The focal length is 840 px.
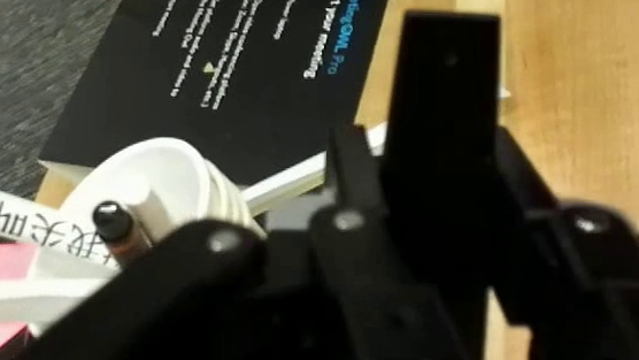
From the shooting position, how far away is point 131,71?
1.602 ft

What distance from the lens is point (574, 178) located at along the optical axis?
13.28 inches

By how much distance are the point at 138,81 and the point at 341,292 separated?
39.9 cm

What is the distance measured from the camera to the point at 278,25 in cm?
48.3

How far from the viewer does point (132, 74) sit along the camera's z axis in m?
0.486

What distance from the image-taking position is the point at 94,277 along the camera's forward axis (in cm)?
30.3

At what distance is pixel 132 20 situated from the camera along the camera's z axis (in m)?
0.514

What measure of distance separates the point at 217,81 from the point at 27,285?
0.219m

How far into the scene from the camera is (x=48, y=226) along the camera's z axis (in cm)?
29.2

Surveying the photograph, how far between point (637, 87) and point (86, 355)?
29.8 cm

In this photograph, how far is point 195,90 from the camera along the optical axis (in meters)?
0.468

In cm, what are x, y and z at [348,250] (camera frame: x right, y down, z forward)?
(0.4, 1.0, 12.1)

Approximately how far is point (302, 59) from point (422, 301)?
371 millimetres

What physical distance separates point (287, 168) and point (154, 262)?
12.13 inches

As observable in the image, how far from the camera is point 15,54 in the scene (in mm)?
3838

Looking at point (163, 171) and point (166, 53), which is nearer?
point (163, 171)

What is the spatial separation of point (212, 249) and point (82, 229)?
19.4cm

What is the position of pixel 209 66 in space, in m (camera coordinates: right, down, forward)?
(-0.063, -0.065, 0.477)

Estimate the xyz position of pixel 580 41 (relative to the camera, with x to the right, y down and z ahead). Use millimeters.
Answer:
(115, -61, 375)
